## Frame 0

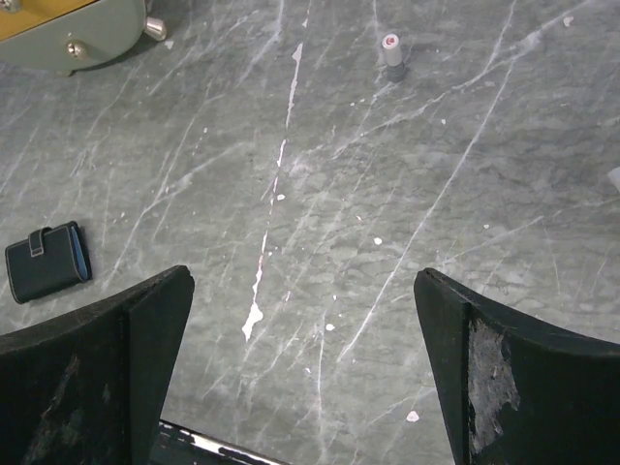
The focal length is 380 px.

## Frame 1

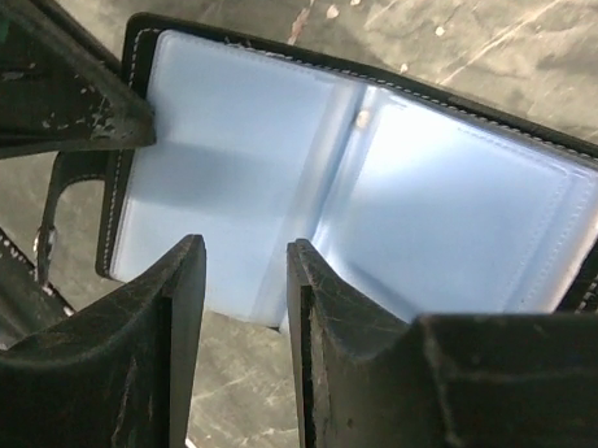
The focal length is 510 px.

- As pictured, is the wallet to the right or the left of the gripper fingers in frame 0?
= left
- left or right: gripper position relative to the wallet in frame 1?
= left
